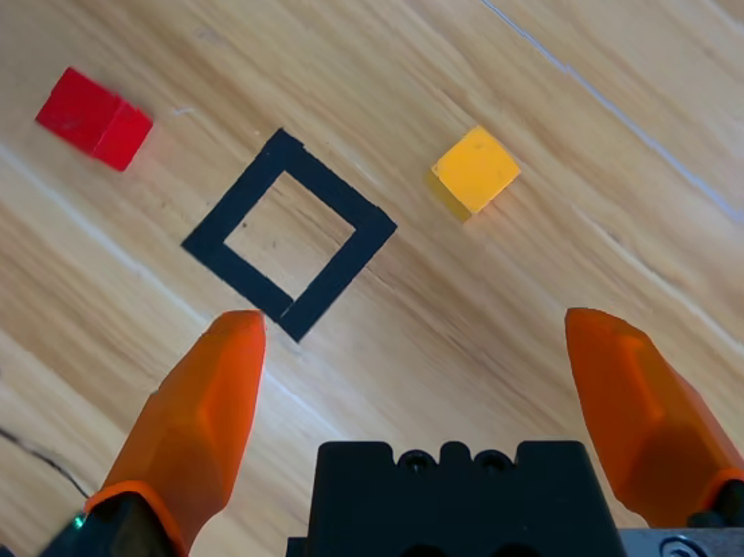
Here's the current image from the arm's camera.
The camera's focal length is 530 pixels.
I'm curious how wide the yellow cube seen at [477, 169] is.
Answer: I'd say 0.047 m.
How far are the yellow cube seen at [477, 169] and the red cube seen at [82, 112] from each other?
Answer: They're about 0.235 m apart.
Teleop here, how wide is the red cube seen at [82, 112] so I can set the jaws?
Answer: 0.037 m
